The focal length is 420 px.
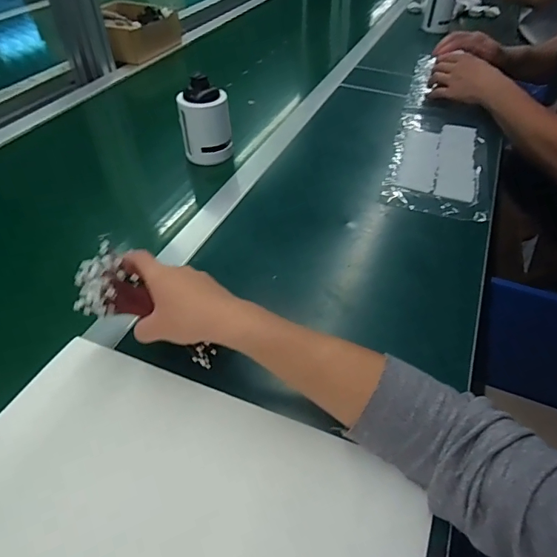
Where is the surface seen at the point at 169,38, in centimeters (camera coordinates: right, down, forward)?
(-25.7, -56.5, 105.4)

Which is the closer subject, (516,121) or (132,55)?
(516,121)

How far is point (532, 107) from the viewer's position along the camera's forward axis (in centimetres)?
69.7

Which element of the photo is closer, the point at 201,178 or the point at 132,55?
the point at 201,178

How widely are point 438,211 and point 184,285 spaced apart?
16.25 inches

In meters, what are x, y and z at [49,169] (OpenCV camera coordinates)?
(-0.427, -0.199, 0.822)

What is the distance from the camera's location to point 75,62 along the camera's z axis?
3.139ft

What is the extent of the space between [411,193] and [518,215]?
33.9 centimetres

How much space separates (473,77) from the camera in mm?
752

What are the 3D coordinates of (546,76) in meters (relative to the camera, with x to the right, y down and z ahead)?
(0.524, -0.389, 0.833)

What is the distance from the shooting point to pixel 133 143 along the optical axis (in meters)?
1.080

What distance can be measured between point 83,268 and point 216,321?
0.133 m

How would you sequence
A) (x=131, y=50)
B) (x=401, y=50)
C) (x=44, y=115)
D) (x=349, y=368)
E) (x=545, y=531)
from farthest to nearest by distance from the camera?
(x=401, y=50) → (x=131, y=50) → (x=44, y=115) → (x=349, y=368) → (x=545, y=531)

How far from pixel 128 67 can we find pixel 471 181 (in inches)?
30.45

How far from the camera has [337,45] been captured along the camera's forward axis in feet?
7.611

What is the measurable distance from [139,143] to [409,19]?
0.839 meters

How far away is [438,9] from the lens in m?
1.140

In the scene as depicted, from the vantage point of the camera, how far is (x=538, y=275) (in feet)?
2.924

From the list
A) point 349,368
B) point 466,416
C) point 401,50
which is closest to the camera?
point 466,416

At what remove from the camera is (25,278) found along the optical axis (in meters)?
0.792

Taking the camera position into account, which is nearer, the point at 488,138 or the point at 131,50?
the point at 488,138

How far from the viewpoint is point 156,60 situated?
1054 mm

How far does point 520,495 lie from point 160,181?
1114 mm
